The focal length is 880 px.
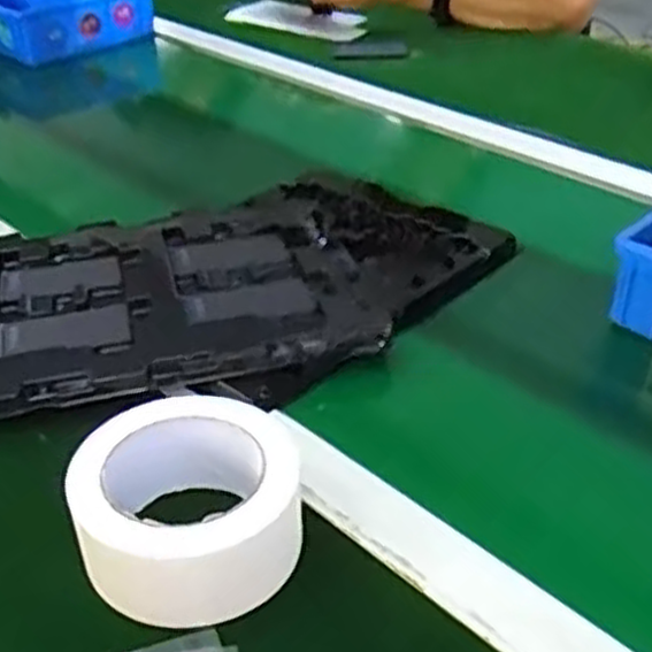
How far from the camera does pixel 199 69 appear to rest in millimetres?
1858

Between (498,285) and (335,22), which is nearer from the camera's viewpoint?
(498,285)

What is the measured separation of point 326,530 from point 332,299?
0.672ft

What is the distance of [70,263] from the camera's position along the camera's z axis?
2.209ft

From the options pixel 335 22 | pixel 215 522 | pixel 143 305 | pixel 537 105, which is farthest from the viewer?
pixel 335 22

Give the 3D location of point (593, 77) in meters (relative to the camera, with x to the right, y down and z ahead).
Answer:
(0.313, -0.288, 1.095)

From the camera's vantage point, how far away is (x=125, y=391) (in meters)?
0.540

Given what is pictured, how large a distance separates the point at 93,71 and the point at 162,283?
69.0cm

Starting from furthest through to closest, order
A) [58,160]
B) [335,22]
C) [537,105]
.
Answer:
[58,160] > [335,22] > [537,105]

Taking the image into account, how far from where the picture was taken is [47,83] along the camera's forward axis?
1198mm

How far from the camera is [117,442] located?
449 mm

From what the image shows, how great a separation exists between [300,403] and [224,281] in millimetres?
129

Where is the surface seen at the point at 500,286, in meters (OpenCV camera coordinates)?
(0.130, -0.028, 0.675)

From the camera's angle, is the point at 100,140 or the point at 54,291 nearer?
the point at 54,291

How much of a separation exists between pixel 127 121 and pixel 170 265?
1306mm

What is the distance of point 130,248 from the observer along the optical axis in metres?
0.680

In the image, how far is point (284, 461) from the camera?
43.1cm

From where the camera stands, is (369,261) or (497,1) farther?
(497,1)

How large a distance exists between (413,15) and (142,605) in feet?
3.327

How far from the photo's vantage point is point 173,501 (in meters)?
0.481

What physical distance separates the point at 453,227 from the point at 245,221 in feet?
0.554

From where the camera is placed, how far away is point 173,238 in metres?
0.700

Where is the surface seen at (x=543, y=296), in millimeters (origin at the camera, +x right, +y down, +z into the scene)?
(163, -21, 679)
